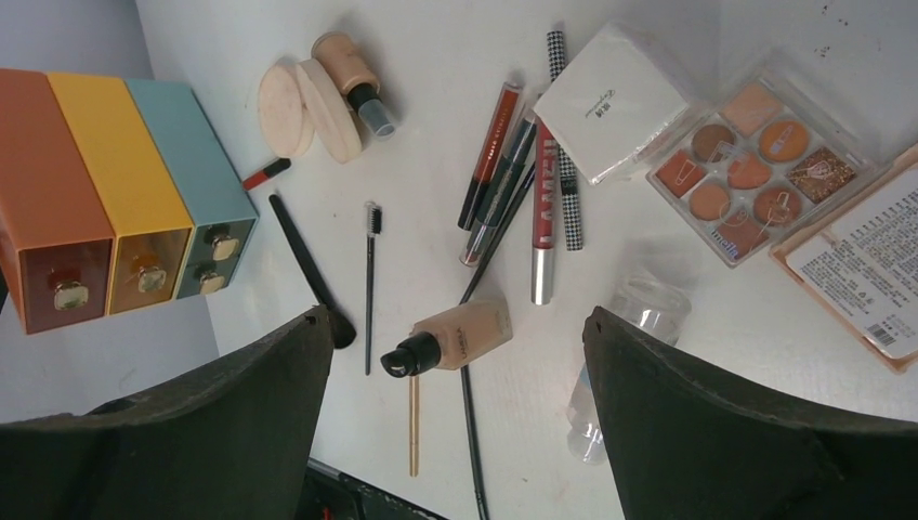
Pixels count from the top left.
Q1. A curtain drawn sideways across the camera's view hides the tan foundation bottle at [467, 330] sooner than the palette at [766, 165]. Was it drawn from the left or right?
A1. left

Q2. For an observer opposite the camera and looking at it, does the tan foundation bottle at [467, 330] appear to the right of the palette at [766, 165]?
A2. yes

